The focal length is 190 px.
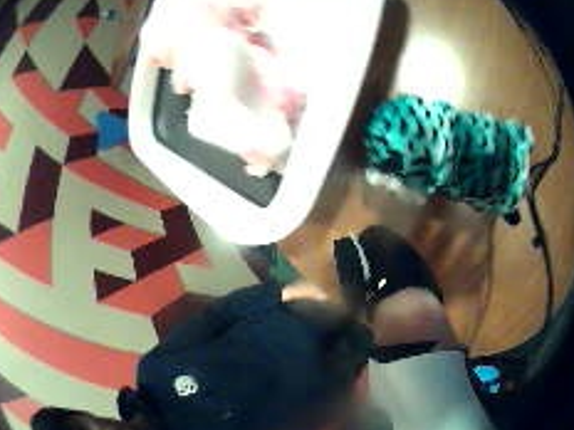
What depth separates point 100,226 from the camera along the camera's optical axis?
3.259 ft

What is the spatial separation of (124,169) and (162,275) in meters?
1.212

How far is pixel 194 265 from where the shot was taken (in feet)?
4.150

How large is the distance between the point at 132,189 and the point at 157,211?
0.350 meters

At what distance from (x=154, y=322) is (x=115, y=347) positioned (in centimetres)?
26.8

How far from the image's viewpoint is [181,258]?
1.256 metres

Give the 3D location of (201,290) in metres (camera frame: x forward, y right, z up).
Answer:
(1.147, -0.557, -0.511)

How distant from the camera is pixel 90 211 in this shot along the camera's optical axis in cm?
98.9

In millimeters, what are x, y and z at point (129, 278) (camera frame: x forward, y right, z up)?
(918, -966, -407)

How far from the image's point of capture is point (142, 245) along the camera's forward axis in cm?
112.8

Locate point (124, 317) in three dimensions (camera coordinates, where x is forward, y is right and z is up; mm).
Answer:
(735, -865, -580)

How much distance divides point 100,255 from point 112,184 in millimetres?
761

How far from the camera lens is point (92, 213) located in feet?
3.263

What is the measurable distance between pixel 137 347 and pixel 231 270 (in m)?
0.855

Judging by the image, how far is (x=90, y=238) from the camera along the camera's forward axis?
88.6cm

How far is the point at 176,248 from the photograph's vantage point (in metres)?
1.293

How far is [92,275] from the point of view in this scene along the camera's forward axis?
760 mm
